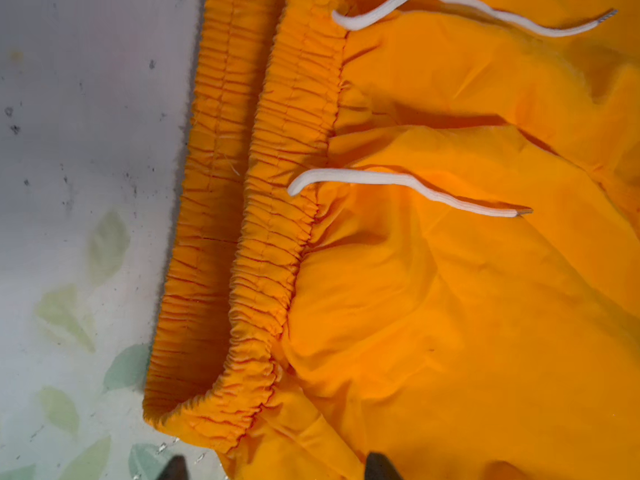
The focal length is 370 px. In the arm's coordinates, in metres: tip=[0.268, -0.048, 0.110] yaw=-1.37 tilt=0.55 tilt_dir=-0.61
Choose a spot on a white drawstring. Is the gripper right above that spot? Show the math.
White drawstring: at (379, 178)
Spot straight below the gripper: (193, 351)
Gap right in the picture ≈ 0.086 m
Gap up in the picture ≈ 0.076 m
Picture right, in the arm's axes = (cos(yaw), sin(yaw)) = (cos(-1.37), sin(-1.37)) = (0.199, -0.980)
Picture up, in the arm's axes = (-sin(yaw), cos(yaw)) = (0.980, 0.199)
Move = gap right × picture right + gap up × picture up = 0.086 × (0.199, -0.980) + 0.076 × (0.980, 0.199) = (0.092, -0.069) m
Goal = tip + move = (0.268, -0.048) + (0.092, -0.069) = (0.360, -0.117) m
Length of the move = √(0.092² + (-0.069)²) = 0.115 m
Lined up (within 0.02 m)? 0.115 ≥ 0.02, so no
